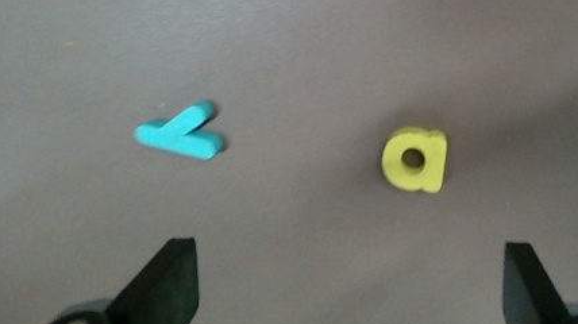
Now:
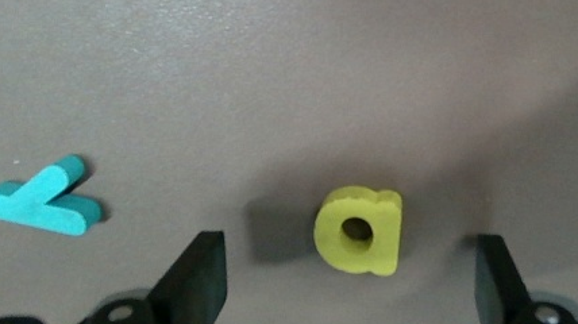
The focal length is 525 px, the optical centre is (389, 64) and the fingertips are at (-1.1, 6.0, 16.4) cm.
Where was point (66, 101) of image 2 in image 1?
[203, 60]
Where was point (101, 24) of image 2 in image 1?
[234, 4]
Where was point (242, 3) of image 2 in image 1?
out of view
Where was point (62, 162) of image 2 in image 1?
[198, 105]
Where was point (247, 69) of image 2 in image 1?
[338, 40]
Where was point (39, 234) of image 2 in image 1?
[178, 157]
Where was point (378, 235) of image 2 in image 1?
[428, 161]
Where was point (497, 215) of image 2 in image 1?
[515, 149]
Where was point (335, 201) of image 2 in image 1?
[399, 136]
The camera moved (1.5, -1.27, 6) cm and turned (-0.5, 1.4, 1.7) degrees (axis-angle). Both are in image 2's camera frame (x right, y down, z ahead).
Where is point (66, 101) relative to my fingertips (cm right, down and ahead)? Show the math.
Match in image 1: (203, 60)
Lens distortion: small
With the camera's turn undone = (203, 60) rotated by (0.5, -1.4, -1.7) degrees = (188, 61)
Shift in x = 188 - 66 = 122 px
Pixels from centre = 188 - 389 = -201 px
Depth = (focal length · move right - pixels from centre · move ahead) / shift = (525 · 1.5 - (-201) · 6) / 122 = (787.5 - (-1206)) / 122 = 1993.5 / 122 = 16.3 cm
Right of the camera = (x - centre x) · depth / focal length = (66 - 389) · 16.3 / 525 = -10.0 cm
Down from the camera = (y - centre y) · depth / focal length = (101 - 64) · 16.3 / 525 = 1.1 cm
Offset = (right, down, depth) - fingertips = (-10.0, 1.1, 16.3) - (-1.1, 6.0, 16.4) = (-8.9, -4.9, -0.1) cm
Would the fingertips close on that exact spot? no
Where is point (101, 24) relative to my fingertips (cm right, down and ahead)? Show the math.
Match in image 1: (234, 4)
Lens distortion: small
With the camera's turn undone = (234, 4) rotated by (0.5, -1.4, -1.7) degrees = (218, 4)
Shift in x = 218 - 101 = 117 px
Pixels from centre = 218 - 389 = -171 px
Depth = (focal length · move right - pixels from centre · move ahead) / shift = (525 · 1.5 - (-171) · 6) / 117 = (787.5 - (-1026)) / 117 = 1813.5 / 117 = 15.5 cm
Right of the camera = (x - centre x) · depth / focal length = (101 - 389) · 15.5 / 525 = -8.5 cm
Down from the camera = (y - centre y) · depth / focal length = (24 - 64) · 15.5 / 525 = -1.2 cm
Offset = (right, down, depth) - fingertips = (-8.5, -1.2, 15.5) - (-1.1, 6.0, 16.4) = (-7.4, -7.2, -0.9) cm
Would the fingertips close on that exact spot? no
